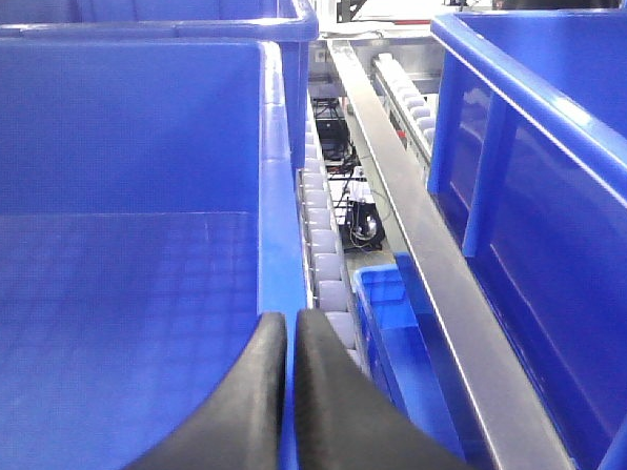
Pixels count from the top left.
Depth of the surface at (x=447, y=18) from the viewer (metres)? Digits only.
Answer: 0.432
Find the real distance, not the image one, between the surface at (x=386, y=52) and the steel rail seen at (x=431, y=250). I need it in metres. Digits only.
Answer: 0.649
the depth at the steel rail seen at (x=431, y=250) (metres)? Digits only.
Answer: 0.378
